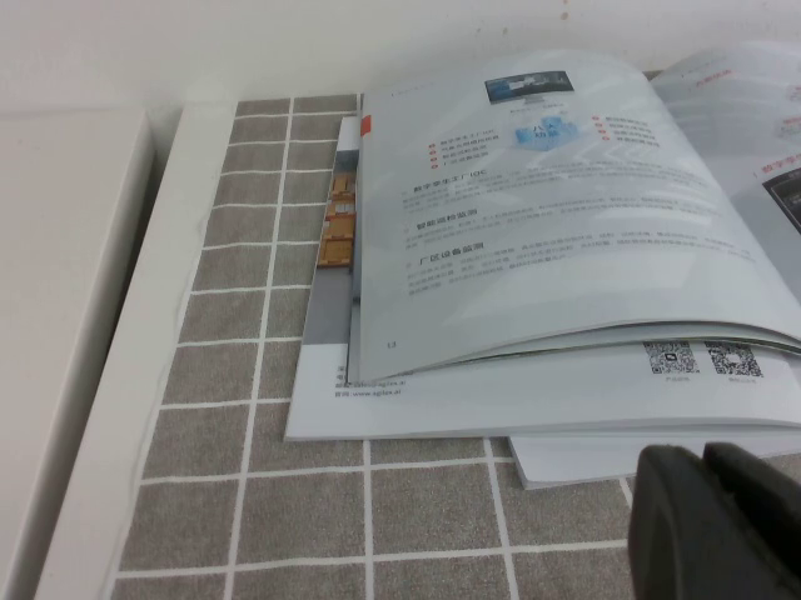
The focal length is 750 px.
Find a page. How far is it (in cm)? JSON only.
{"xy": [541, 203], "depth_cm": 39.0}
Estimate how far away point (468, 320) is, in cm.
33.9
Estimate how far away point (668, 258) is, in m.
0.35
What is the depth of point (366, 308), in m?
0.37
